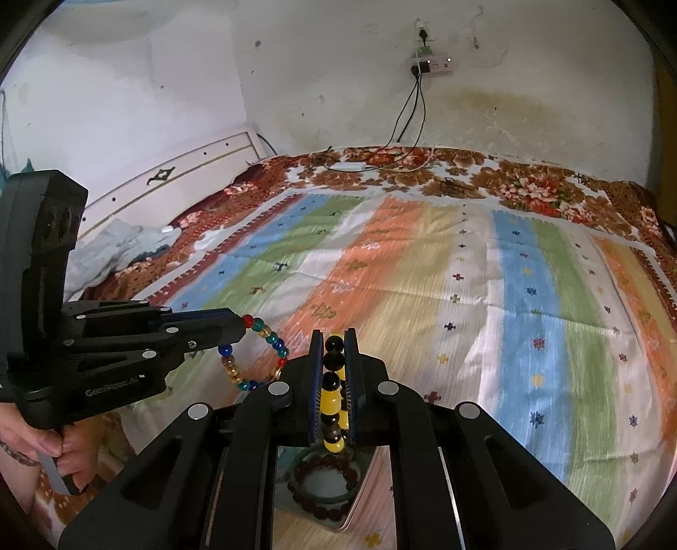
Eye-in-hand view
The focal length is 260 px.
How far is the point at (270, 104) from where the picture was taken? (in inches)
43.4 in
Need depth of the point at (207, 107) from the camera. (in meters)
0.956 m
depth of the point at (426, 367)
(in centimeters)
29.6 cm
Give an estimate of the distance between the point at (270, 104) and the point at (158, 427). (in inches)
55.1 in
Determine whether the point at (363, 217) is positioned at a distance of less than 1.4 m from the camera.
Yes
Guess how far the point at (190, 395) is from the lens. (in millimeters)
286 mm
